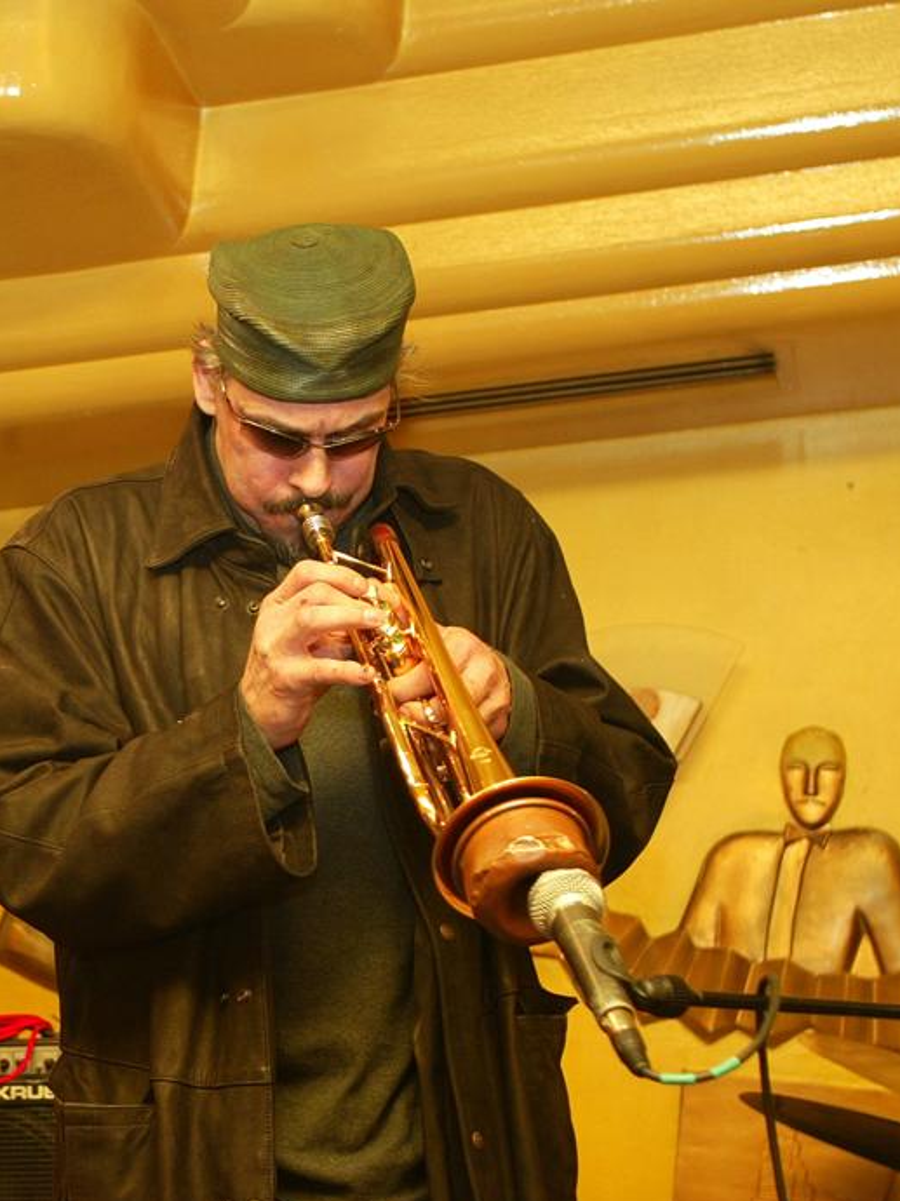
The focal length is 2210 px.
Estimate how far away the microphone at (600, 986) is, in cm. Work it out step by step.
Edge pixels: (569, 868), (632, 1075)
Actual span parallel to the image plane ≈ 15.2 cm
Span in the image = √((632 − 569)² + (1075 − 868)²) = 216 px
Distance = focal length × actual span ÷ span in the image = 2210 × 15.2 ÷ 216 = 155.5 cm
